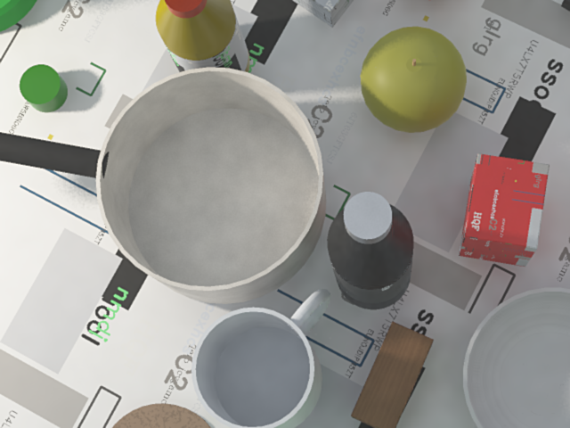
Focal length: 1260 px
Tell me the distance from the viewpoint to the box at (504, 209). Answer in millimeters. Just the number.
920

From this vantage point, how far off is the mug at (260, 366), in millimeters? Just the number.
993

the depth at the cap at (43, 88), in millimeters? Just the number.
1032

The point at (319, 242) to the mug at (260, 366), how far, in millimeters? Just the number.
110

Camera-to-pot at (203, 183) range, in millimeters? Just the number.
1027

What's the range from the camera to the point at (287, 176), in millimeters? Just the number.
1022

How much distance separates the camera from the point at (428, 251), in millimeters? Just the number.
1004

